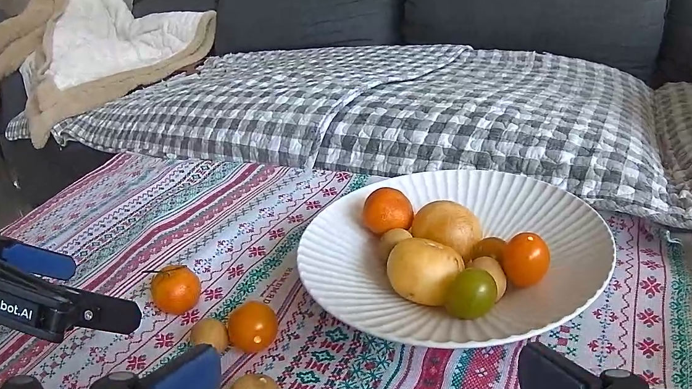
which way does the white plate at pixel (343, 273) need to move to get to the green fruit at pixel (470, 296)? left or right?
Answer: Right
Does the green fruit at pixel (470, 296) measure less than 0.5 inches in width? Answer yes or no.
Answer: No
